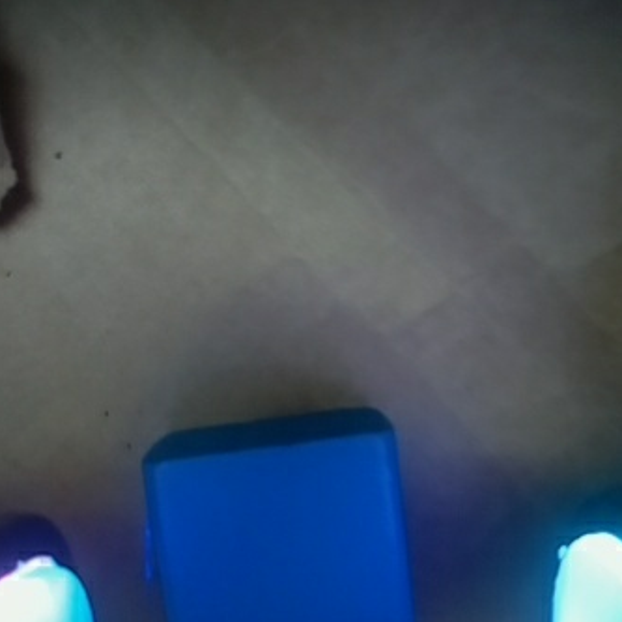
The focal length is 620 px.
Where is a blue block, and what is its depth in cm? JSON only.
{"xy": [277, 514], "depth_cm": 7.0}
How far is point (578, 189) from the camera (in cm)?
6.8
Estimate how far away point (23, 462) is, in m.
0.08
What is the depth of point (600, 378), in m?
0.08
